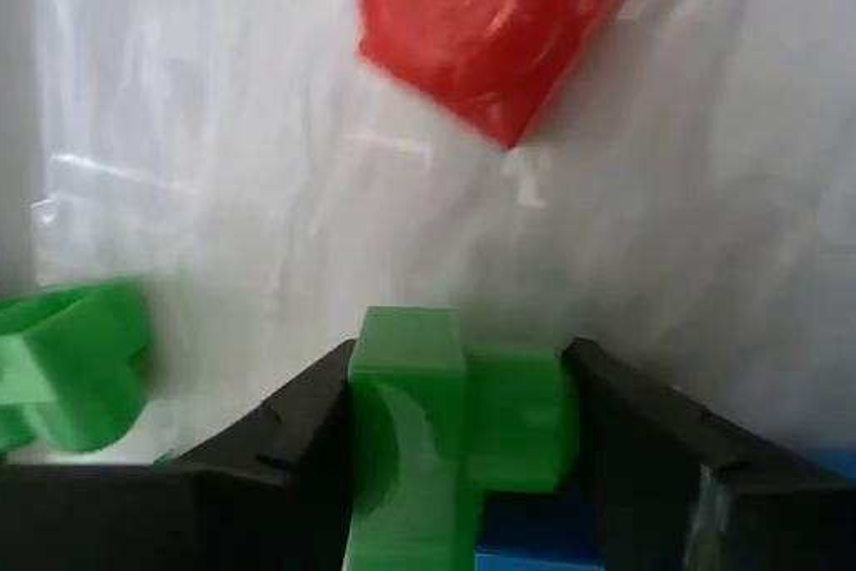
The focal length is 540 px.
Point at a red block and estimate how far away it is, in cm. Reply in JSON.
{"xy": [480, 35], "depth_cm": 7.8}
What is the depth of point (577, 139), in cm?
10.8
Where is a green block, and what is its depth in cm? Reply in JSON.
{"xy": [465, 410], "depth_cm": 7.9}
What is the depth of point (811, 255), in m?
0.099
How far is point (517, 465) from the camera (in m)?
0.084
